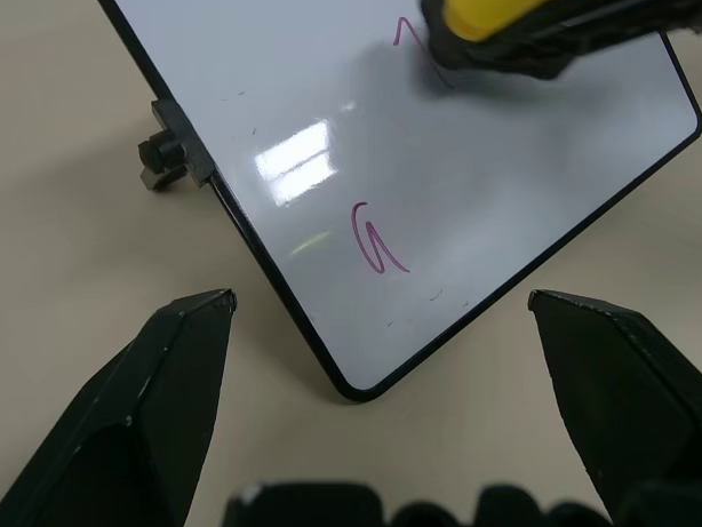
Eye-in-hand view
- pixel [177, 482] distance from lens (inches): 3
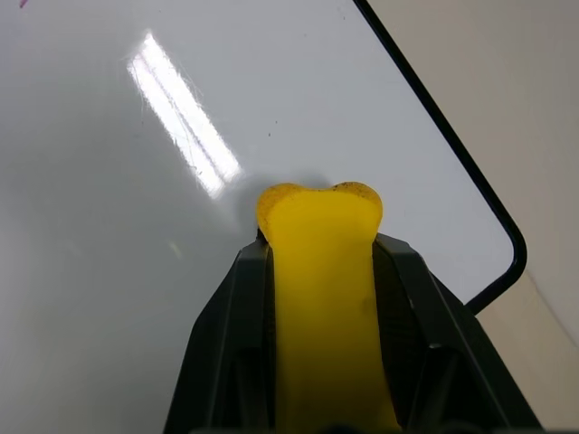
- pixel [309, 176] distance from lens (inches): 4
